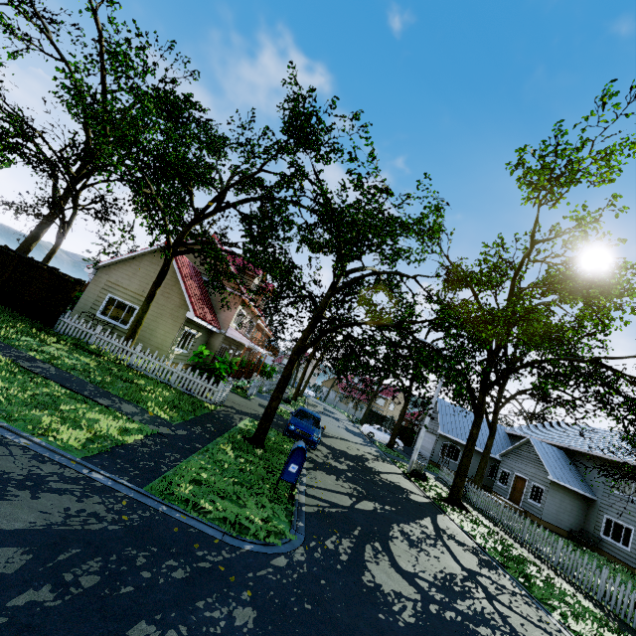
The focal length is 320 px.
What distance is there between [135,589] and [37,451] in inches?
128

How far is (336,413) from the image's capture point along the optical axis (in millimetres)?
48062

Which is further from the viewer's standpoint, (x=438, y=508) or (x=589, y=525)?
(x=589, y=525)

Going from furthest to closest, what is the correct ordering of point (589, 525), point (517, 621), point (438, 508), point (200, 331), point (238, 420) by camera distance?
1. point (589, 525)
2. point (200, 331)
3. point (438, 508)
4. point (238, 420)
5. point (517, 621)

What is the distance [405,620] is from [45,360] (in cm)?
1159

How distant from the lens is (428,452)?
32250mm

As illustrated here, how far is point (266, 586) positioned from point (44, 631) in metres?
2.65

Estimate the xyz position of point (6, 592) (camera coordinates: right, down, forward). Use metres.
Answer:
(-2.86, 2.52, 2.92)

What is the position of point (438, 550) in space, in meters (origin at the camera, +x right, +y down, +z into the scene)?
(3.47, 6.68, 9.15)

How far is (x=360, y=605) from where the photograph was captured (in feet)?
16.5

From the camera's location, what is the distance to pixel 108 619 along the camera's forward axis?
3.09 meters

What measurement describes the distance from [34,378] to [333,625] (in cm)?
886

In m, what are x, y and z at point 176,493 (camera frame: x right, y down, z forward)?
(-2.57, 3.18, 5.77)

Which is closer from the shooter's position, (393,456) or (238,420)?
(238,420)

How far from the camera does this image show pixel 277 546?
5.66 metres

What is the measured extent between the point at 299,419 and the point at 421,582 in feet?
30.2

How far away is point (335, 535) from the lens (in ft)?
23.4

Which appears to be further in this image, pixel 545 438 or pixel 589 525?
pixel 545 438

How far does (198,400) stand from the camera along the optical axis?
1335 centimetres

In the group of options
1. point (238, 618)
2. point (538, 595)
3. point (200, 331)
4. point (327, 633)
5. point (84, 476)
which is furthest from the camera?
point (200, 331)

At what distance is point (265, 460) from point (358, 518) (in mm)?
3124

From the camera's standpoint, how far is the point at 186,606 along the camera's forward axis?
3619 millimetres

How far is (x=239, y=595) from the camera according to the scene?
413 centimetres
